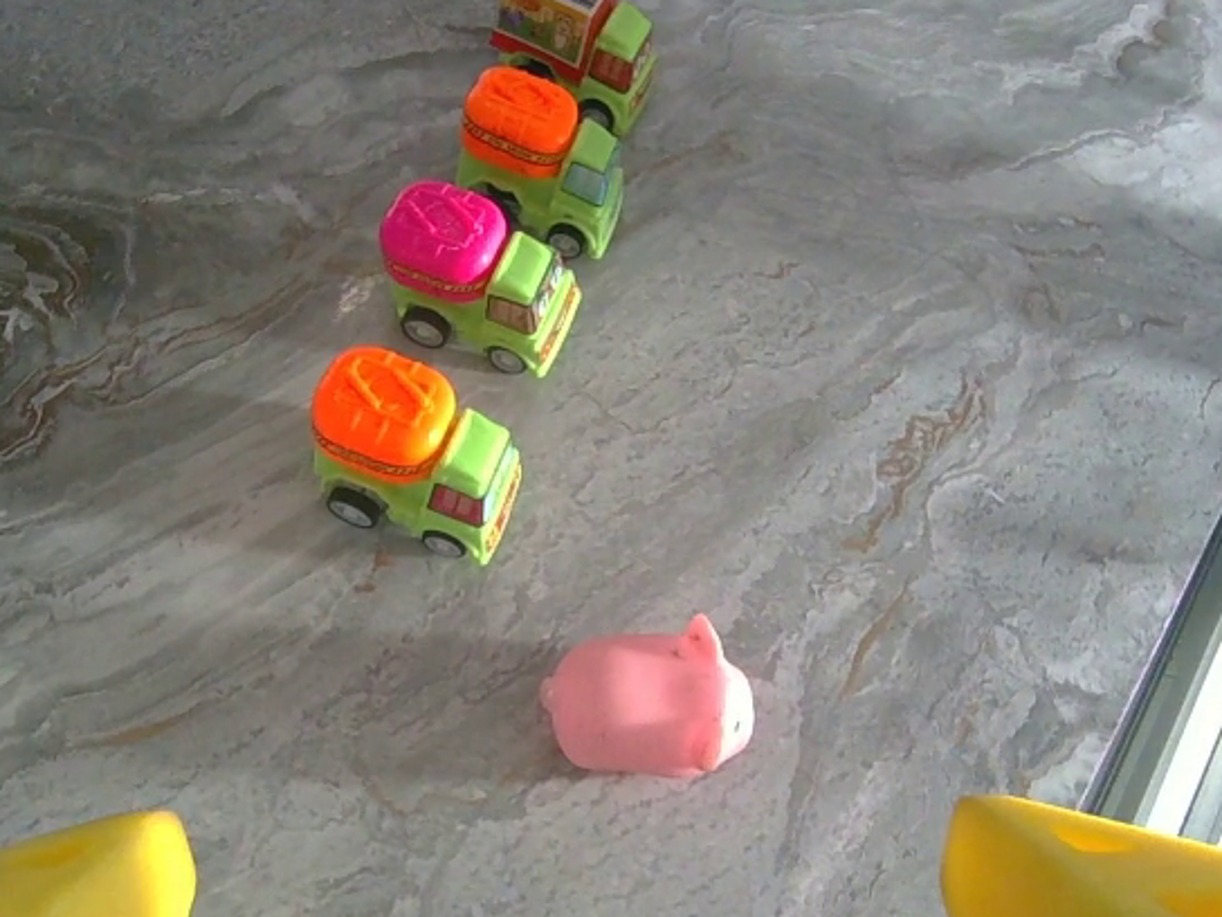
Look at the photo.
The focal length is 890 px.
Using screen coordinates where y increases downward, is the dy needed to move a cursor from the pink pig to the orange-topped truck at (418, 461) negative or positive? Negative.
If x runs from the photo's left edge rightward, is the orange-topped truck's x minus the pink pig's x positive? No.
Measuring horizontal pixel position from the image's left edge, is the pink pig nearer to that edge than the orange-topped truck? No.
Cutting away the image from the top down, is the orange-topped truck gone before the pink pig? Yes.
